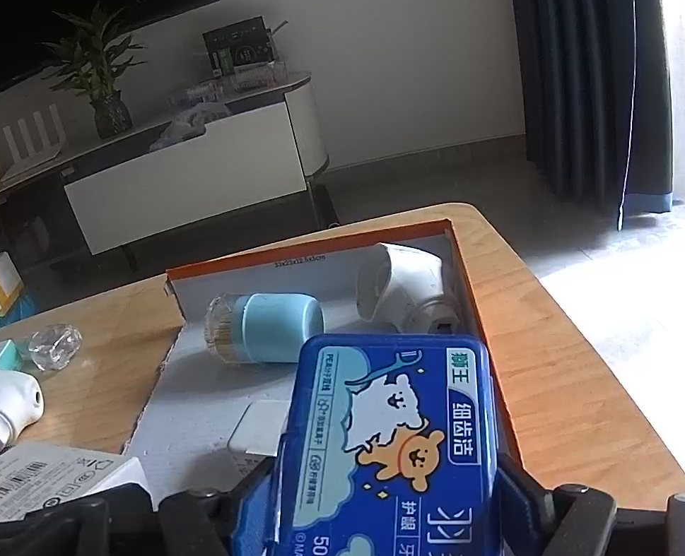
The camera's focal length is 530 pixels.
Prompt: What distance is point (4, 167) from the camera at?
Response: Its depth is about 151.3 cm.

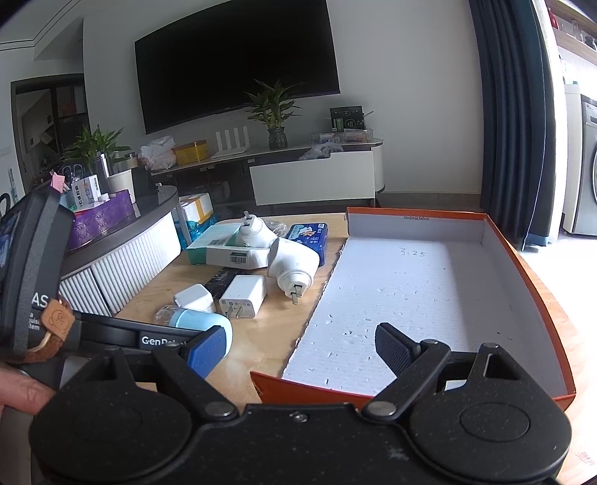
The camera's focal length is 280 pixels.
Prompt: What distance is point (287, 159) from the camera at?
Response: Its depth is about 135.1 cm.

